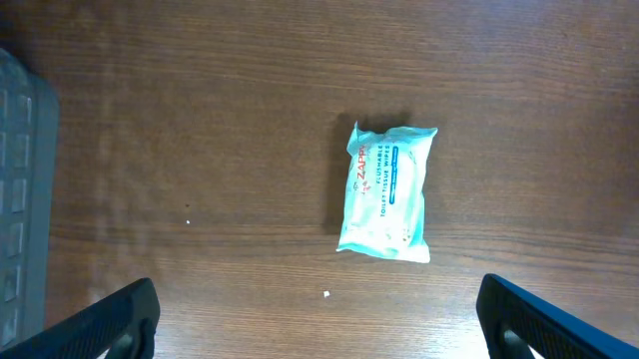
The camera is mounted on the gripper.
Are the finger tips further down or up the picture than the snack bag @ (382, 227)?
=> Down
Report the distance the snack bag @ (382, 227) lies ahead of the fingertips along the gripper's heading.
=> 16.3 cm
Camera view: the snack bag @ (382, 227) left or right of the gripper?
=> Right
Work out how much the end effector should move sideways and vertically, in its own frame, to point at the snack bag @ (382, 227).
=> Right 5.4 cm; down 8.8 cm
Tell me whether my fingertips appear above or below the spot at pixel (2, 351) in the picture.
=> Above
